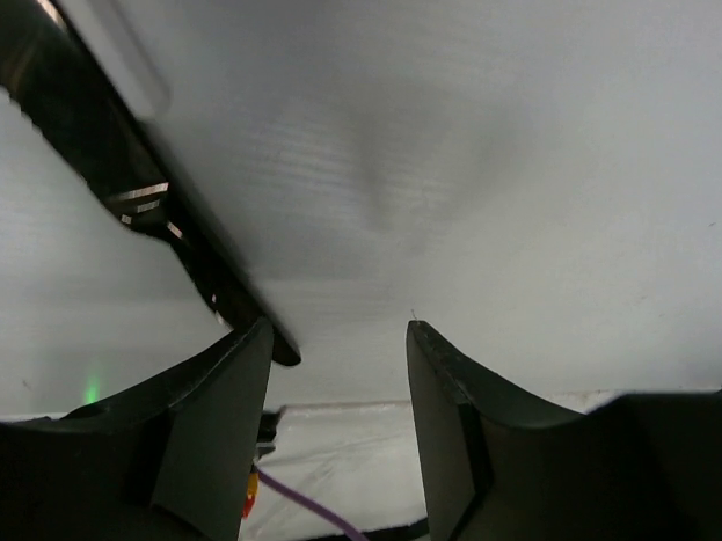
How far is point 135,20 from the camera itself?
84 millimetres

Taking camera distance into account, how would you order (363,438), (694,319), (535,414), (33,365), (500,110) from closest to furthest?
(535,414)
(500,110)
(33,365)
(694,319)
(363,438)

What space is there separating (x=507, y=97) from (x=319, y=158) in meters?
0.050

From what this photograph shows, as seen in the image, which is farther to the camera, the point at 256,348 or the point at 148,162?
the point at 256,348

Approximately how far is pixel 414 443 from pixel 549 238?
0.823ft

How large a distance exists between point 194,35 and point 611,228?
156mm

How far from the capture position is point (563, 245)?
175 millimetres

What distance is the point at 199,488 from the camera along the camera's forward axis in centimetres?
8.5

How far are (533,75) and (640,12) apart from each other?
25mm

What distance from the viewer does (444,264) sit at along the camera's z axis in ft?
0.556

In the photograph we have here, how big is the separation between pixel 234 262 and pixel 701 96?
0.475ft

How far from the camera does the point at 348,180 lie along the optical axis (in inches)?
4.99

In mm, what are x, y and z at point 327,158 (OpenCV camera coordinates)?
(-9, -29, 119)

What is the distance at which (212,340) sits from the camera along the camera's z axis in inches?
7.14

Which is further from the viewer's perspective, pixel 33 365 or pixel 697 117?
pixel 33 365

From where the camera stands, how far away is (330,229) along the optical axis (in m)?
0.142

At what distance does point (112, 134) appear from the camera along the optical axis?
0.321 feet

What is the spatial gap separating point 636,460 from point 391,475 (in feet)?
1.500

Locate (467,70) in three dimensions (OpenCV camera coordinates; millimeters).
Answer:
(25, -47, 106)

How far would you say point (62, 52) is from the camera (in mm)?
82

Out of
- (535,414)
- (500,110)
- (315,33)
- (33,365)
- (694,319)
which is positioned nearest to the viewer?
(535,414)

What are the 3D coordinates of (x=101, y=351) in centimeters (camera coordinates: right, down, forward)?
(-10.1, 3.1, 17.2)

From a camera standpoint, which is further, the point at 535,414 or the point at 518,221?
the point at 518,221
